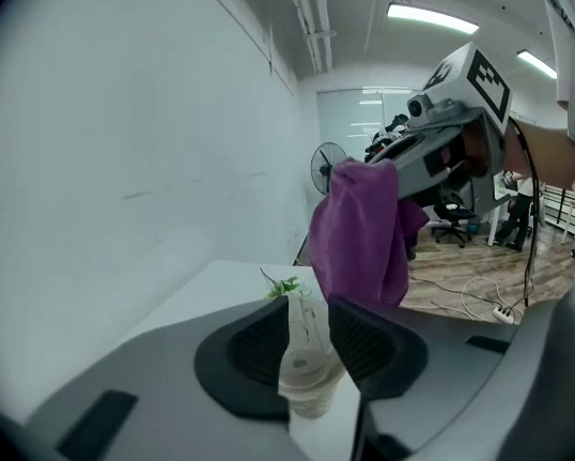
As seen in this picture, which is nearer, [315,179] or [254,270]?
[254,270]

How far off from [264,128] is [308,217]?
169.0 cm

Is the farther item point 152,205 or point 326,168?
point 326,168

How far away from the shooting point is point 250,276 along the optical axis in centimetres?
52.4

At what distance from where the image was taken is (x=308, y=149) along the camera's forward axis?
2.484 meters

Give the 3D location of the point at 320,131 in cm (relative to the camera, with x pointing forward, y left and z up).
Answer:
(236.1, -52.4, 165.7)

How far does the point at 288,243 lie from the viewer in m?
1.659

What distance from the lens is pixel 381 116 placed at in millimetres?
1997

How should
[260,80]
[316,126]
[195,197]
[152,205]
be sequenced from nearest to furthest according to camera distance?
[152,205]
[195,197]
[260,80]
[316,126]

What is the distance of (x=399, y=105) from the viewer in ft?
6.016

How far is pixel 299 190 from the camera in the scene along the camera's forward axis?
7.111 ft

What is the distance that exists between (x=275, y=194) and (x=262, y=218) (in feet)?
1.068

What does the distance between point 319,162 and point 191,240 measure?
207.3 centimetres

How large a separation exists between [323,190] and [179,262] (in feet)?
6.984

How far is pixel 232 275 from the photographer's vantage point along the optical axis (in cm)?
54.0

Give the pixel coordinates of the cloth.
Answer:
(362,232)

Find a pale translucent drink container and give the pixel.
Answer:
(306, 365)

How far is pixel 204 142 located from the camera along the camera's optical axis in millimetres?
609

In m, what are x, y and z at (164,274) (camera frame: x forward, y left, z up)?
(0.457, 0.403, -0.147)
